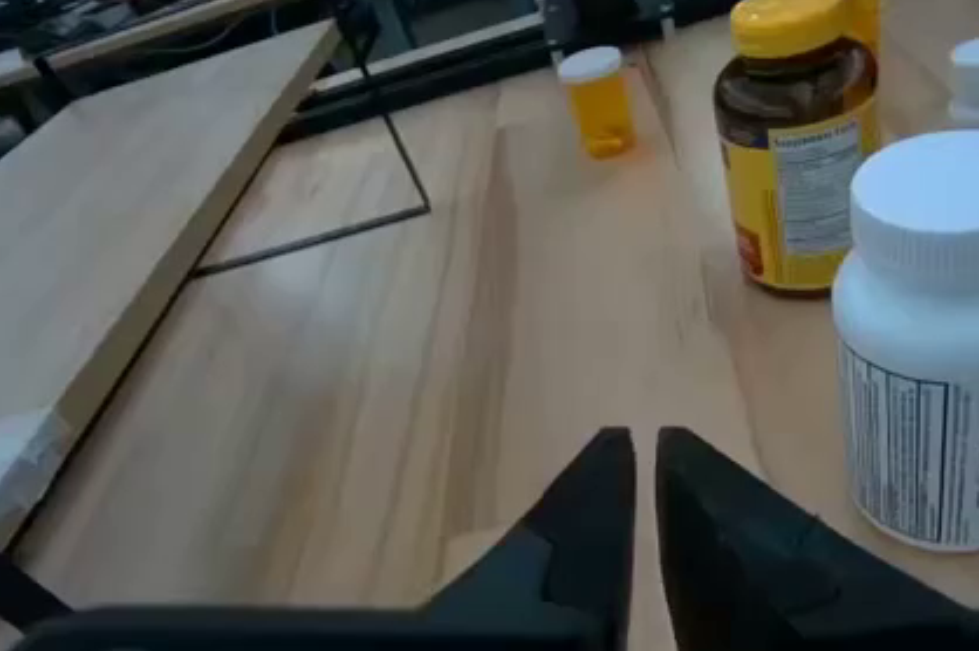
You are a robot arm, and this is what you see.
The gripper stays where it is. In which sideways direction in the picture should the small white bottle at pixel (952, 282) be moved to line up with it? Left.
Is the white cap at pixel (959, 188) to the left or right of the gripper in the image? Right.
